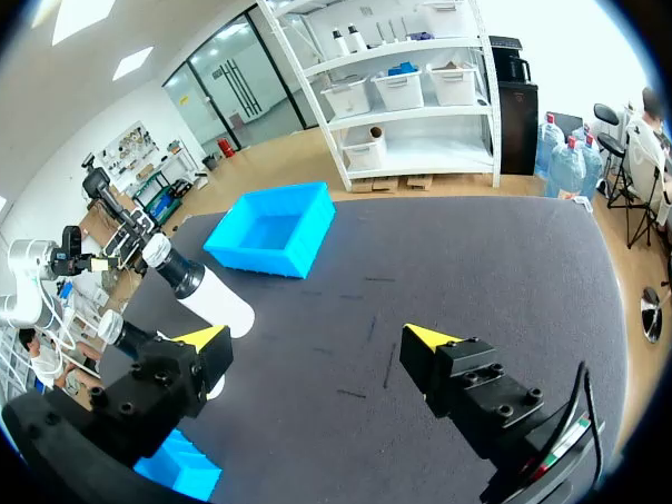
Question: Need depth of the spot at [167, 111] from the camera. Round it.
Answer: Approximately 325 centimeters.

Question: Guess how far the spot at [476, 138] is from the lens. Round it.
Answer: Approximately 145 centimeters.

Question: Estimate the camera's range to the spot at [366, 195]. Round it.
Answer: Approximately 173 centimeters.

